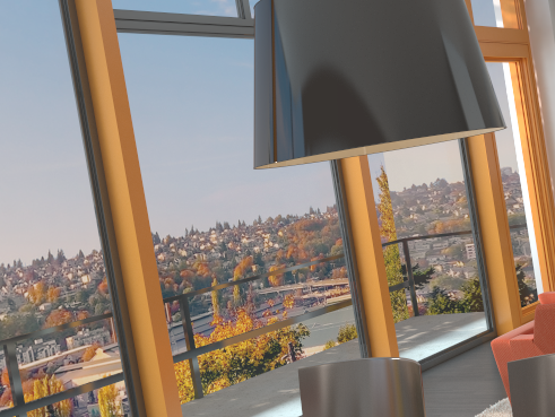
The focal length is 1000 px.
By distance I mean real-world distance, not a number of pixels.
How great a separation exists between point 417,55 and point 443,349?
21.1 feet

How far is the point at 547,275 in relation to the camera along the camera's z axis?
9623mm

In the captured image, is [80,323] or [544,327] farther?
[80,323]

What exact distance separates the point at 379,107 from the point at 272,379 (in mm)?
4735

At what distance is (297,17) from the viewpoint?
2030mm

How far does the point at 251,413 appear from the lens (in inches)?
248

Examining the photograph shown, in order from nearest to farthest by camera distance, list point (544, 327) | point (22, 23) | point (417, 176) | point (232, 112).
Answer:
1. point (544, 327)
2. point (22, 23)
3. point (232, 112)
4. point (417, 176)

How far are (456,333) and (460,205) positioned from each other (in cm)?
113

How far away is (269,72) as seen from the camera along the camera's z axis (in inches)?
82.2

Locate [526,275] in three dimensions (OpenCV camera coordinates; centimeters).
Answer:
(233, 63, 926)

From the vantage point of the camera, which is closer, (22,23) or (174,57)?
(22,23)

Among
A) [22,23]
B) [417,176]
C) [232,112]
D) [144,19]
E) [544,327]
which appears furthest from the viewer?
[417,176]

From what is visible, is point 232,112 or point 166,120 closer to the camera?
point 166,120

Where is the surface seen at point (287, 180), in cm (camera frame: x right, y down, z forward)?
(7, -19, 686)

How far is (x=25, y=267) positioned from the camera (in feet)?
16.9

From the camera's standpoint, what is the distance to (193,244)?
6097mm

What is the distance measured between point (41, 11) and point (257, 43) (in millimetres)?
3568

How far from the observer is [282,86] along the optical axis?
2.05 meters

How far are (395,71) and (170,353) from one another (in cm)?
386

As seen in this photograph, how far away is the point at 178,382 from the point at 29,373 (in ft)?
3.34

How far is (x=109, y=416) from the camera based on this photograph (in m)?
5.45

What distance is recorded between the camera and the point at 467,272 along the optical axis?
8.60 meters

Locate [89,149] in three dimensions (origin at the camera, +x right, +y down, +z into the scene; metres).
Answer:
(-1.02, -0.32, 5.57)
